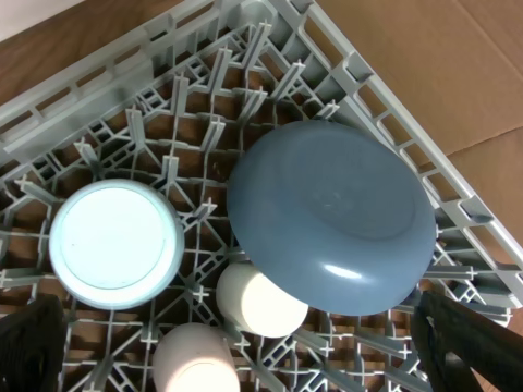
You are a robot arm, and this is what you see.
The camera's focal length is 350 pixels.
[request] How wide should I open the fingers to get around the dark blue plate at pixel 331,218? Reply in plain English.
[reply] Best guess: 18.2 centimetres.
